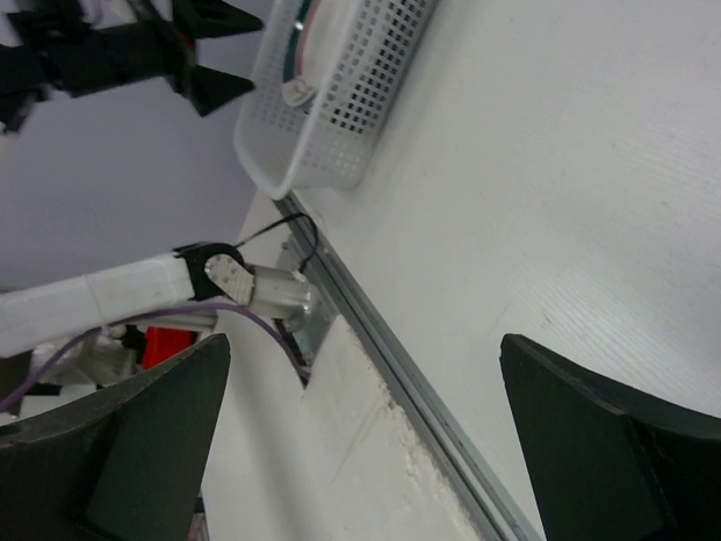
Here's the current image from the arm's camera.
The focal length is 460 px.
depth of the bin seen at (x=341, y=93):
47.7cm
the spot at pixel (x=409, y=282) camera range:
45.5cm
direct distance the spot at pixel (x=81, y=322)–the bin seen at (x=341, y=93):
35.3cm
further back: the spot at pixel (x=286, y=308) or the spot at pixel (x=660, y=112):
the spot at pixel (x=286, y=308)
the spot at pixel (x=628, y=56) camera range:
30.2cm
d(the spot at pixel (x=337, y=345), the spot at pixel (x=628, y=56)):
39.1cm
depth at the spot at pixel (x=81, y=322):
46.1cm
